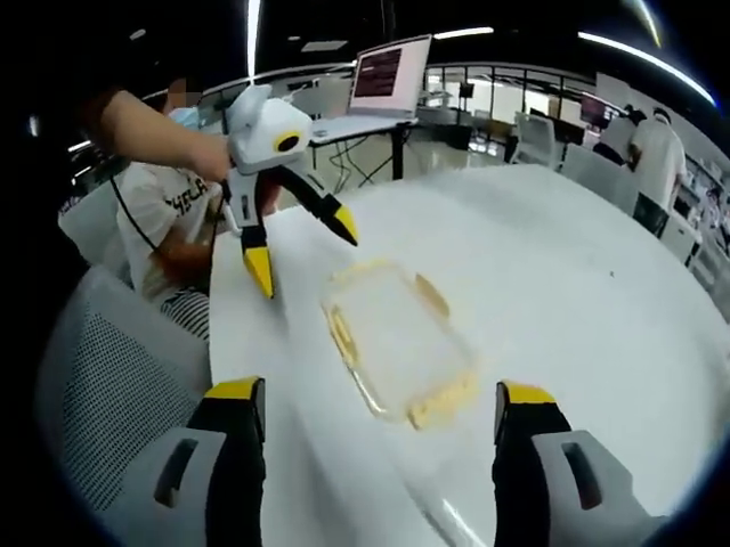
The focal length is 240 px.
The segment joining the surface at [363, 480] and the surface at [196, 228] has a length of 28.3 in.
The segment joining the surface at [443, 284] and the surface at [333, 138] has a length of 14.1 in.
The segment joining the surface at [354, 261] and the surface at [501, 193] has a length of 16.8 in.
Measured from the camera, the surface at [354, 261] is 12.8 in away.
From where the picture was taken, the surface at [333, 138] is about 16.6 in away.
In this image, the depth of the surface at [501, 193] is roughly 20.0 in.
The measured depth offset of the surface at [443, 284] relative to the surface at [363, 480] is 6.0 in.
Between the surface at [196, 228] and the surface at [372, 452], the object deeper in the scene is the surface at [196, 228].
